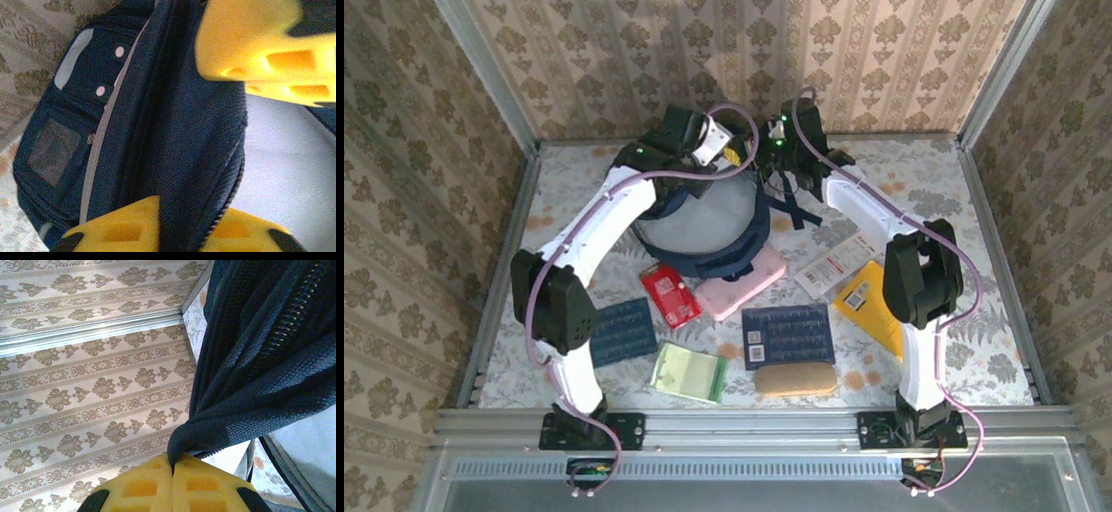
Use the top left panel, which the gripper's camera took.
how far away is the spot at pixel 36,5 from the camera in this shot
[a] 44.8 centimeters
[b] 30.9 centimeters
b
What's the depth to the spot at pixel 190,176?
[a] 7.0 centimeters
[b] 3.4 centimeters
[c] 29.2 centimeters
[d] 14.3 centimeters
a
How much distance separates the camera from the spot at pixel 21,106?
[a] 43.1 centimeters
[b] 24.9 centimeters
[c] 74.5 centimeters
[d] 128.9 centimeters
a
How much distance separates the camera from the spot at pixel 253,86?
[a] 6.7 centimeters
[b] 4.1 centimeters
a
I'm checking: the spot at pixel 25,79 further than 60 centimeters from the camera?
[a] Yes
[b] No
b
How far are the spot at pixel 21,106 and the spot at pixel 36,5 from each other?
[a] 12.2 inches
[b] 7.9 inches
b
